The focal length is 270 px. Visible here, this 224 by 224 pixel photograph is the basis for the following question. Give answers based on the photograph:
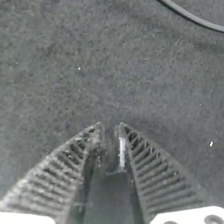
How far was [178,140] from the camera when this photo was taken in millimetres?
147

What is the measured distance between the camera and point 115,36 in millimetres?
142

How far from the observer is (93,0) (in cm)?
14.0

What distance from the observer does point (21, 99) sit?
0.442 ft

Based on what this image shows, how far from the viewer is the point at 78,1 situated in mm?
139

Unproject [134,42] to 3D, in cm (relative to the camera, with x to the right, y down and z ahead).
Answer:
(1.2, -3.7, 14.4)

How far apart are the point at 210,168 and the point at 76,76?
0.286 ft

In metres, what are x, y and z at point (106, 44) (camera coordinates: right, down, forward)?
(-0.003, -0.035, 0.141)

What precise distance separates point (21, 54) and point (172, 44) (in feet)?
0.257

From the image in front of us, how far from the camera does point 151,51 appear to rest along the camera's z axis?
0.145 metres

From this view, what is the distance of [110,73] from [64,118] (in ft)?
0.107

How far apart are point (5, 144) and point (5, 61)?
0.040m

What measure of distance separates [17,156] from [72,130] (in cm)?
2.8

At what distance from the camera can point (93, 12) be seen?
14.0 cm

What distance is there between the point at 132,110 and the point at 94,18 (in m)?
0.052

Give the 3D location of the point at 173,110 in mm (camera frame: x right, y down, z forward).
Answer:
(33, -1, 147)

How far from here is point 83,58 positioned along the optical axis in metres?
0.139

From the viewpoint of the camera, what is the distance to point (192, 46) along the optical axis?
14.9 cm
